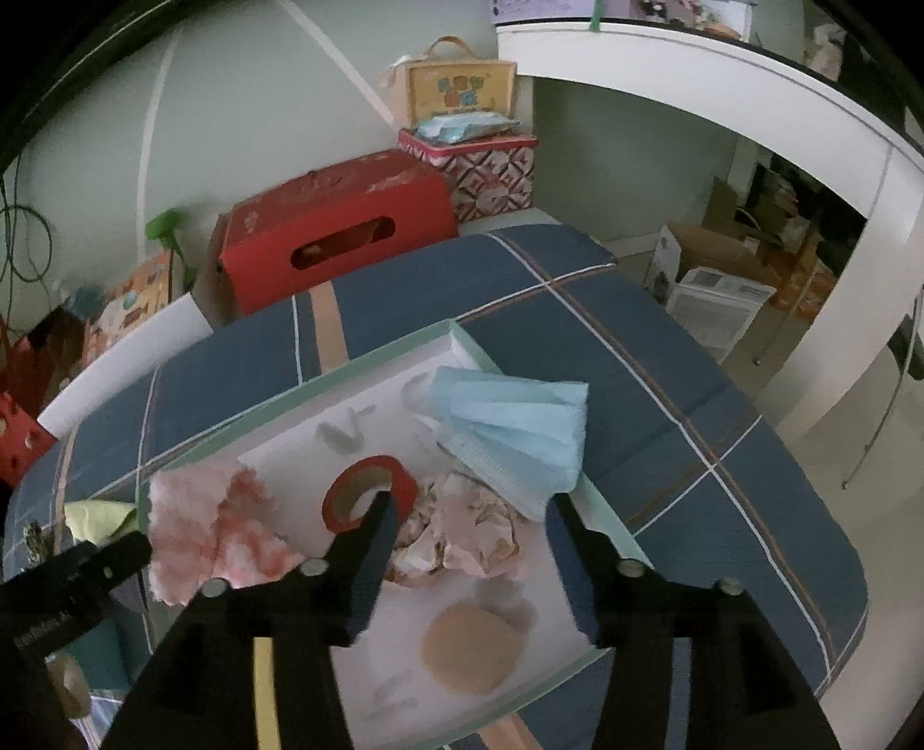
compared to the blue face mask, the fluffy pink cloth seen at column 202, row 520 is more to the left in this shot.
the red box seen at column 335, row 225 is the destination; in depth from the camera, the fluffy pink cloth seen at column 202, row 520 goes farther
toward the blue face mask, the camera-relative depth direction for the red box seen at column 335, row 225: closer
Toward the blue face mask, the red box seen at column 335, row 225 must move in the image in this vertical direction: down.
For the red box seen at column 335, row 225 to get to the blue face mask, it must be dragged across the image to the right.
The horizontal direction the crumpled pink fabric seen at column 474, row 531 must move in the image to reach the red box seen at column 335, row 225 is left.
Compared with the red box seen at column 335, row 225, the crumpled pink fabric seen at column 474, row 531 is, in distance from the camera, closer.
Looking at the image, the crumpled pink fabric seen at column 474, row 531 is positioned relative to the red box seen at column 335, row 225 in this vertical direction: down.
